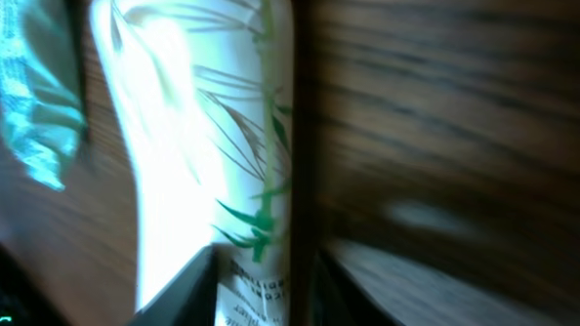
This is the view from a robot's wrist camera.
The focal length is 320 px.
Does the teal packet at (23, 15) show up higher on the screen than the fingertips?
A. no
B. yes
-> B
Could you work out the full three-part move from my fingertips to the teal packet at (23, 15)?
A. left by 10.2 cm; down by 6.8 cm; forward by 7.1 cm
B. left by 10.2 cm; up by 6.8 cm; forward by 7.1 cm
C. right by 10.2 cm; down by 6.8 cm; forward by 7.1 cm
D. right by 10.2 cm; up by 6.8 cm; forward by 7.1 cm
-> B
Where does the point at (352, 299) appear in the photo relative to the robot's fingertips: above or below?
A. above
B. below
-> B
